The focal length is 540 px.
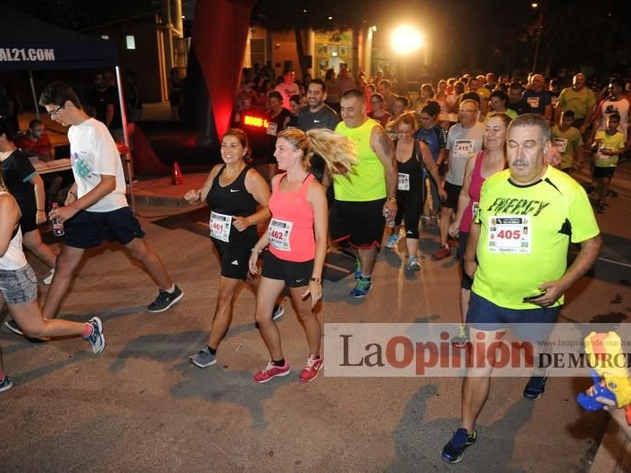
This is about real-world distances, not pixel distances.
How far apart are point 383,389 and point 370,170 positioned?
7.18 ft

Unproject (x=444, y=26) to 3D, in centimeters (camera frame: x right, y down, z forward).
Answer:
(959, -1559, 4003)

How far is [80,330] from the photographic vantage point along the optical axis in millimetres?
4394

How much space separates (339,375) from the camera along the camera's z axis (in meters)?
4.33

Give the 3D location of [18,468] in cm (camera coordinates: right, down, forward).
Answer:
(-185, 144, 332)

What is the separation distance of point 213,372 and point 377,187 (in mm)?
2398

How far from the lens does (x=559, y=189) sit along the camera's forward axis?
117 inches

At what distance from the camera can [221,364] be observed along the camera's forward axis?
449 centimetres

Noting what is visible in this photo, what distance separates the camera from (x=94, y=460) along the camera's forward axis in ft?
11.1

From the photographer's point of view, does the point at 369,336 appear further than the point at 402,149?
No

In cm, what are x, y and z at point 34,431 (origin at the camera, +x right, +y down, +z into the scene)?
(-192, 133, 366)

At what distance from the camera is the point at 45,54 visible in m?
7.50

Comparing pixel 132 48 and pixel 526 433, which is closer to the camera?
pixel 526 433

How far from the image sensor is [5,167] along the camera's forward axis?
17.0 feet

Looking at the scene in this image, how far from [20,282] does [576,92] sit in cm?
1141

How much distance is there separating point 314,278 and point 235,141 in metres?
1.24

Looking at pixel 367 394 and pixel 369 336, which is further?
pixel 369 336

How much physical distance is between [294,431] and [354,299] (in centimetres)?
222

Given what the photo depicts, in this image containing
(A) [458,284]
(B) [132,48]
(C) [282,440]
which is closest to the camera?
(C) [282,440]

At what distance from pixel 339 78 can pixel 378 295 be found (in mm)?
10865

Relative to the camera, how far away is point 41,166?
731 centimetres

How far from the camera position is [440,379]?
168 inches

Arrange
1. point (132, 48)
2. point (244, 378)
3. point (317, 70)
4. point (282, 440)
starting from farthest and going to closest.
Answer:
point (317, 70) → point (132, 48) → point (244, 378) → point (282, 440)
